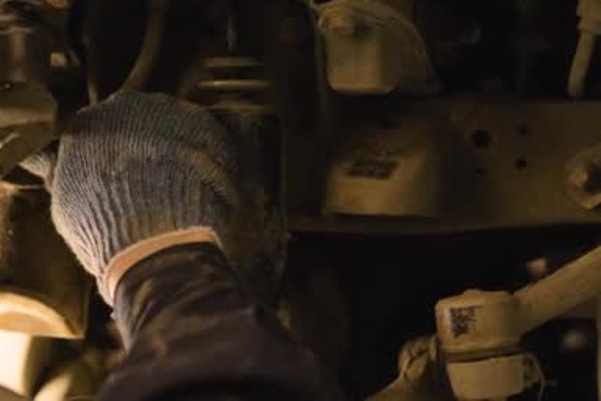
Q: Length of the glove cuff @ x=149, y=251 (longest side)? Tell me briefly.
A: Approximately 7.4 cm.
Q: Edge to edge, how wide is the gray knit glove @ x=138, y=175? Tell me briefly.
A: It's about 12.0 cm across.
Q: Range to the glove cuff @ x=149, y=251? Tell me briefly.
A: Somewhere near 111.8 cm.
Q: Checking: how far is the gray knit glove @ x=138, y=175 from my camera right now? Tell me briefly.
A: 115.7 cm or so.
